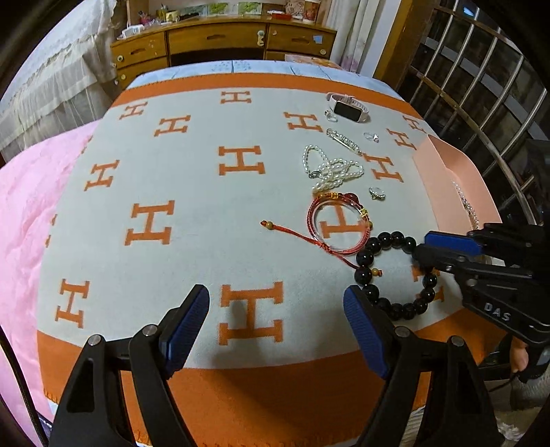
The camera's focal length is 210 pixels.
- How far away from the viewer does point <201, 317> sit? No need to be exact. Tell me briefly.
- About 10 cm from the camera.
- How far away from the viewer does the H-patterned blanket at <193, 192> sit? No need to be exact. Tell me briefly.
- About 19 cm from the camera.
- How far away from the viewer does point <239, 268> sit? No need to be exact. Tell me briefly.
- About 16 cm from the camera.
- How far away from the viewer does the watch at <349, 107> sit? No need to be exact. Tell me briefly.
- About 26 cm from the camera.
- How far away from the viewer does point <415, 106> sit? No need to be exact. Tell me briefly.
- About 63 cm from the camera.
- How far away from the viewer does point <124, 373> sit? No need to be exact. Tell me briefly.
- About 11 cm from the camera.
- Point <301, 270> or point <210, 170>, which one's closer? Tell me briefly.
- Closer: point <301, 270>
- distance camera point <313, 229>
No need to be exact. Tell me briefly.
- Maybe 18 cm.
